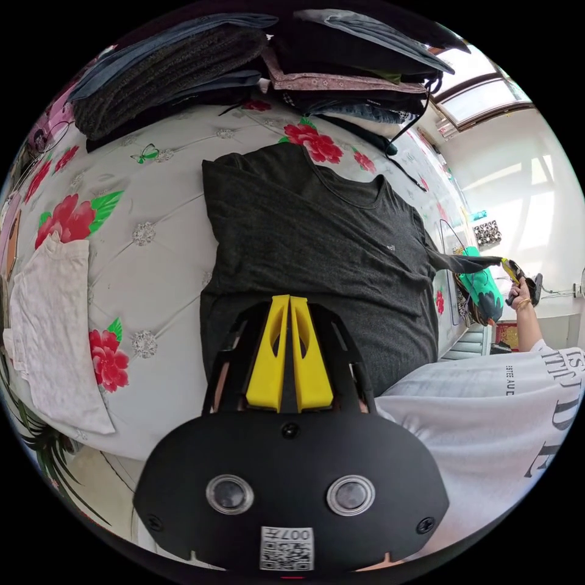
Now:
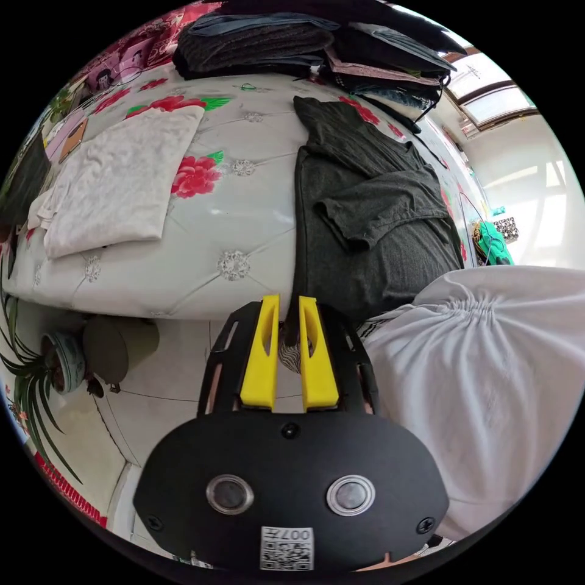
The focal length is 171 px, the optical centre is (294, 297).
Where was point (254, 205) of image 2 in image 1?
[169, 396]
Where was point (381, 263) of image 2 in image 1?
hidden
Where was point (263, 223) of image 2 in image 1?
[184, 414]
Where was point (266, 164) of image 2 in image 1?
[167, 333]
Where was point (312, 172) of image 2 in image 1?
[224, 328]
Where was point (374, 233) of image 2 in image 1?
hidden
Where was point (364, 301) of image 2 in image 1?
hidden
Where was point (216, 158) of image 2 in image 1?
[117, 333]
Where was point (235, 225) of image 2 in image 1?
[161, 418]
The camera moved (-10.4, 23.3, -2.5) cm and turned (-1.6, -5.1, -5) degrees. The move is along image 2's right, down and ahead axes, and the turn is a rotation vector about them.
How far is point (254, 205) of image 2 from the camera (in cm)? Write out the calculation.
Match in image 1: (169, 396)
Lens distortion: too large to triangulate
Estimated depth: about 20.8 cm
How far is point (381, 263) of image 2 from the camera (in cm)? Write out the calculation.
Match in image 1: hidden, so can't triangulate
Estimated depth: about 26.5 cm
